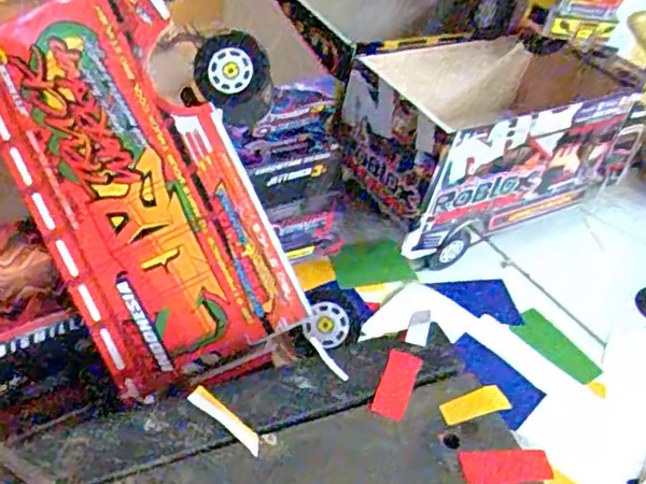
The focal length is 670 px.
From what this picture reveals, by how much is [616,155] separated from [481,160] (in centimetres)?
22.5

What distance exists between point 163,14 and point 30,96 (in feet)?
0.328

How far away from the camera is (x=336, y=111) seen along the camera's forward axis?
596 mm

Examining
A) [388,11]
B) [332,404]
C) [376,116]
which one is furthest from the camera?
[388,11]

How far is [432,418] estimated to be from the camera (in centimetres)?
33.3

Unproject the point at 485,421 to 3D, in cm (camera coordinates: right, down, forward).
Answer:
(8.0, 8.9, 33.2)

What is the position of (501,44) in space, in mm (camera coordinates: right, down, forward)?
(166, -185, 662)

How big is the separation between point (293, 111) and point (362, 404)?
1.010 ft

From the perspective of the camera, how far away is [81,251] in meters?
0.424

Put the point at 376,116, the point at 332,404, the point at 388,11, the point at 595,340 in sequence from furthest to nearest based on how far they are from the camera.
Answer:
1. the point at 388,11
2. the point at 595,340
3. the point at 376,116
4. the point at 332,404

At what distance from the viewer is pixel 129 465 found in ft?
0.965

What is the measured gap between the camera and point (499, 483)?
0.312 meters

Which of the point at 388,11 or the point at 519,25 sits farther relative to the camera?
the point at 388,11

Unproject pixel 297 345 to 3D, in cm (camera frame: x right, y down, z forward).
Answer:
(-1.7, 6.8, 43.3)

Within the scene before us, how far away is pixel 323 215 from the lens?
613mm

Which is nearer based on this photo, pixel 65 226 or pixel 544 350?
pixel 65 226

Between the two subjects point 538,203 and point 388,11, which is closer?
point 538,203

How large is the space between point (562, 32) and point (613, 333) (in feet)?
0.919

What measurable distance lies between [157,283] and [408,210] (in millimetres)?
238

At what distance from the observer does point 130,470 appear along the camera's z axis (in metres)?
0.292

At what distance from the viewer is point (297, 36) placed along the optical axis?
0.644 meters

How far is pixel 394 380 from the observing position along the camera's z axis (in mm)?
344

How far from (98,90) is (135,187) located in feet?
0.216
